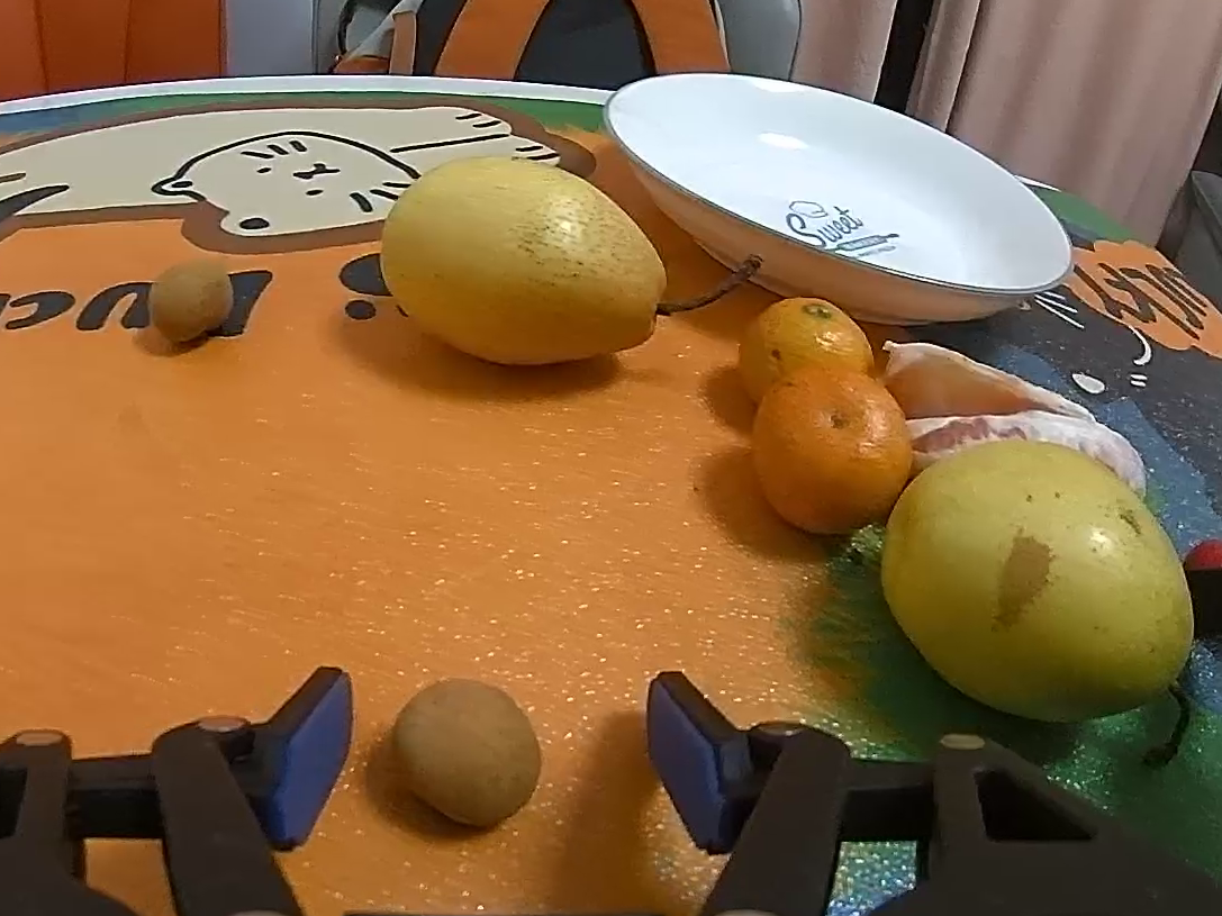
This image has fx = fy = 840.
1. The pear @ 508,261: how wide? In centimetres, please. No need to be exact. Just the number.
6
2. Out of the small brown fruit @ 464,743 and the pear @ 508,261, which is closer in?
small brown fruit
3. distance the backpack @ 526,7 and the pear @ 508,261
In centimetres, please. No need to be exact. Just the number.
56
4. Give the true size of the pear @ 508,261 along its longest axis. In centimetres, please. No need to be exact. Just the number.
8
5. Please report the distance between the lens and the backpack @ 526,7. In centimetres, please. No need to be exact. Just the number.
64
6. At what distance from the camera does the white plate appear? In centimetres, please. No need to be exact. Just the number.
35
